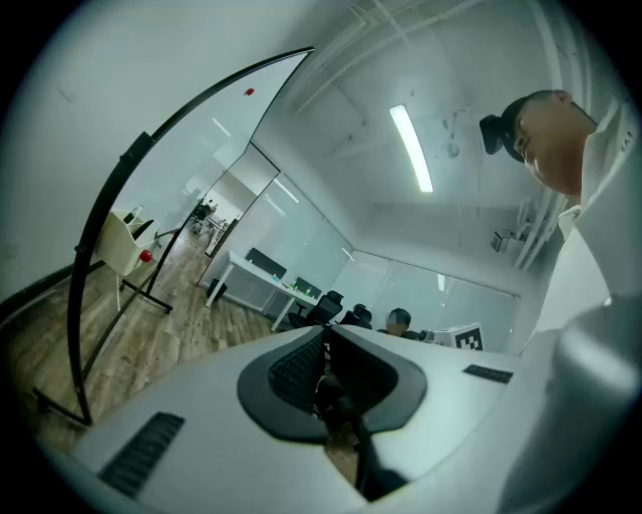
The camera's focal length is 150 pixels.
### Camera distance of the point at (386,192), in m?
2.94

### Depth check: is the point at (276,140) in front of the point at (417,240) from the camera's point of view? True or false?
true

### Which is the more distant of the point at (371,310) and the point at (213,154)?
point at (371,310)

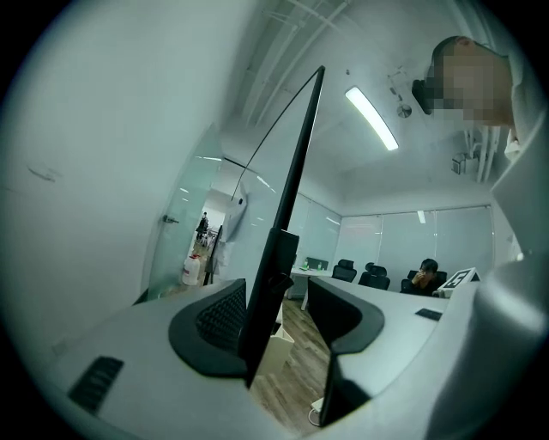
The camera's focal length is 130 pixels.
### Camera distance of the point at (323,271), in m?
2.68

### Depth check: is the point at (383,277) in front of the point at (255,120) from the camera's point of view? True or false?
true

